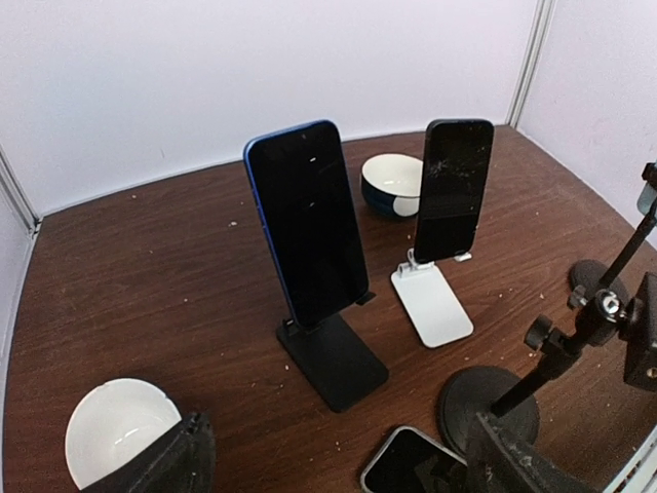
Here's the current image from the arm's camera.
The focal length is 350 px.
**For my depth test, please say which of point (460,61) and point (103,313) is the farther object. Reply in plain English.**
That's point (460,61).

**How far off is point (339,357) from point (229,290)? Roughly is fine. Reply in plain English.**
Looks like 16 centimeters.

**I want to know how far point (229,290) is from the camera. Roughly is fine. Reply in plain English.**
40 centimeters or so.

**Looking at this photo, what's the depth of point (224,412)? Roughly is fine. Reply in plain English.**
Approximately 30 centimeters.

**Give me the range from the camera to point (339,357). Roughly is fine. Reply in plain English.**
34 centimeters or so.

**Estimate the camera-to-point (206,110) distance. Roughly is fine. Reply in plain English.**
Somewhere near 55 centimeters.

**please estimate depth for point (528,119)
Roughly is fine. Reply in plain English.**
Around 81 centimeters.

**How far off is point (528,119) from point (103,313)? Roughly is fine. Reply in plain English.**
Straight line: 104 centimeters.

